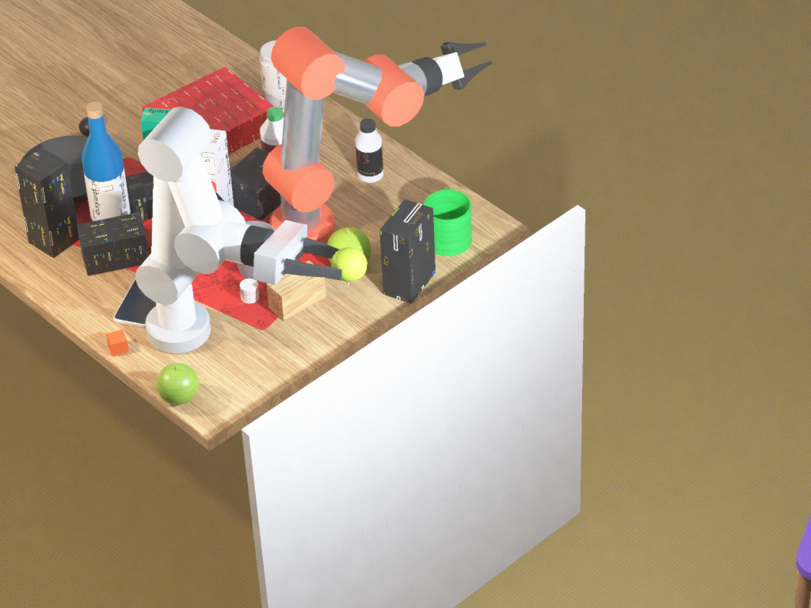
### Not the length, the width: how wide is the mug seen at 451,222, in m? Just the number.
0.07

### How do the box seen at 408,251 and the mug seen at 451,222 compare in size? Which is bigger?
box

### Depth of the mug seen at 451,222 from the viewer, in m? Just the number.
4.74

